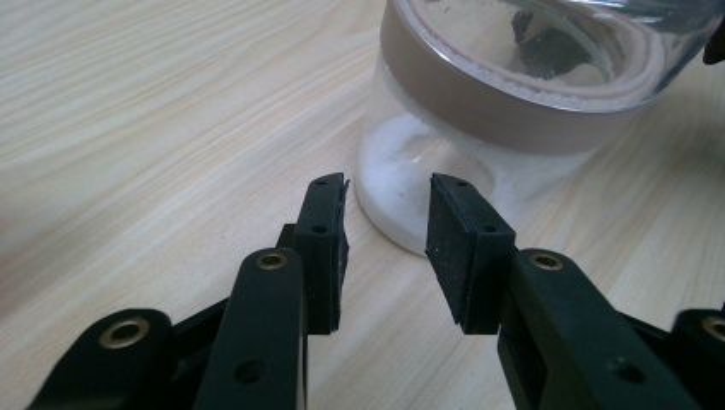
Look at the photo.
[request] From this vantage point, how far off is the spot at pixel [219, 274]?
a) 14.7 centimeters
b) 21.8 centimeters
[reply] a
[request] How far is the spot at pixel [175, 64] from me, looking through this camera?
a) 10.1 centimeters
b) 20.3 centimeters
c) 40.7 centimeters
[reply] b
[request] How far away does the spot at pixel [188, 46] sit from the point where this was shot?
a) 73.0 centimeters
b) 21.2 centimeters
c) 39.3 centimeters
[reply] b
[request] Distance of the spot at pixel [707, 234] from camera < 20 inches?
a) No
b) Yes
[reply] b
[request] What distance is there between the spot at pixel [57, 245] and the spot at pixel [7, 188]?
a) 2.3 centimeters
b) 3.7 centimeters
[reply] b
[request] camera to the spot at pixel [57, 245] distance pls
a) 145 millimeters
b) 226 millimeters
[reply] a
